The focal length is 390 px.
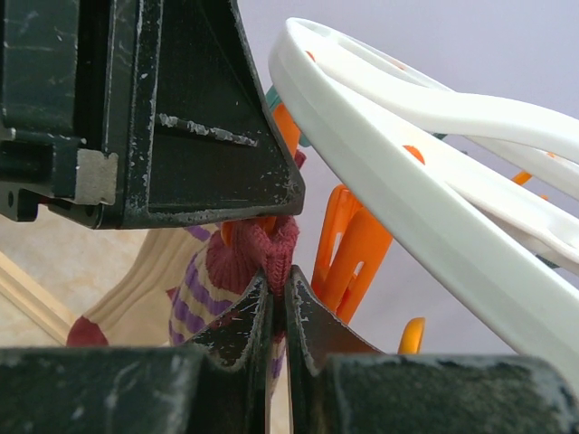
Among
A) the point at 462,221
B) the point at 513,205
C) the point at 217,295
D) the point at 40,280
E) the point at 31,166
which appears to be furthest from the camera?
the point at 40,280

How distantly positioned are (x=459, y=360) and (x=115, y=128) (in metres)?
0.070

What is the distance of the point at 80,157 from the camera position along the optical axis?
0.073 meters

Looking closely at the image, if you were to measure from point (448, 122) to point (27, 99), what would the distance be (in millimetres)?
158

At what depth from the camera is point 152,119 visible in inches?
3.29

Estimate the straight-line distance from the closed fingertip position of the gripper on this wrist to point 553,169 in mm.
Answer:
163

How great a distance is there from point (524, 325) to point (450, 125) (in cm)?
10.8

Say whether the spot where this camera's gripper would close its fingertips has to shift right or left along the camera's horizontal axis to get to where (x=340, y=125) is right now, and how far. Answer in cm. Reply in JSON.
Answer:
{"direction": "right", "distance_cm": 1.8}

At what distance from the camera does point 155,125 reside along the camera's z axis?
9.0 centimetres

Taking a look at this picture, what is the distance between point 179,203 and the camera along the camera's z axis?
0.329 ft

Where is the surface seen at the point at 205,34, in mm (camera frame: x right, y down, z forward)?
(-21, -47, 100)

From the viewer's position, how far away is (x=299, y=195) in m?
0.144

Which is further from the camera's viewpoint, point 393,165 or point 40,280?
point 40,280

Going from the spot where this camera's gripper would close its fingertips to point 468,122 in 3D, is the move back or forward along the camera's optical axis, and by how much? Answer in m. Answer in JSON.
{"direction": "forward", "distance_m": 0.024}

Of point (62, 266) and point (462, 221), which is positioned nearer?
point (462, 221)

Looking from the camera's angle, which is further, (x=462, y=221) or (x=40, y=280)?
(x=40, y=280)

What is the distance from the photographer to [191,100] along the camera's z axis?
99 millimetres

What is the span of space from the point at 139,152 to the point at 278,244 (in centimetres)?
6.4

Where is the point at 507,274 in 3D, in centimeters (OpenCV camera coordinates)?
(5.0, 1.3, 8.9)

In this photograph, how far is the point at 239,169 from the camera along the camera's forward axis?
11.8cm

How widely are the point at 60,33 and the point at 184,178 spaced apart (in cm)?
4.2

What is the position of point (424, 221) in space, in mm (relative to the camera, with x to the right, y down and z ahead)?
(34, 1, 98)

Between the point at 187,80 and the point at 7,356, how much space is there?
79 millimetres

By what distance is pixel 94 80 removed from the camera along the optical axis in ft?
0.239

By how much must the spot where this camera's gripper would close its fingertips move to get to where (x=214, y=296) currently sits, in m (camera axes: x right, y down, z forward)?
(-0.029, 0.013, 0.020)

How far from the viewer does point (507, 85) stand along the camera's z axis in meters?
0.461

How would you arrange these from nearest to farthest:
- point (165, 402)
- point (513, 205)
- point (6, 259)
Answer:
point (165, 402)
point (513, 205)
point (6, 259)
